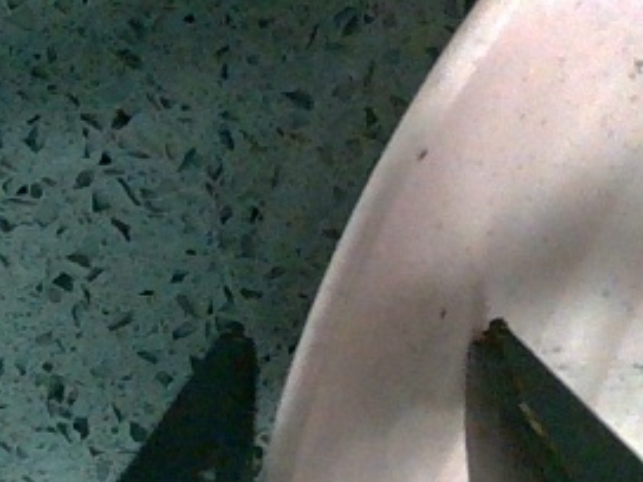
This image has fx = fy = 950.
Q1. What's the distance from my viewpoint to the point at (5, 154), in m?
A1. 0.103 meters

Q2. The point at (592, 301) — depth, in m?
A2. 0.106 meters

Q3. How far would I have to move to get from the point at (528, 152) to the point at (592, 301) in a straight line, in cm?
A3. 2.1 centimeters

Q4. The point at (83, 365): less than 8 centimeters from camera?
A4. Nope

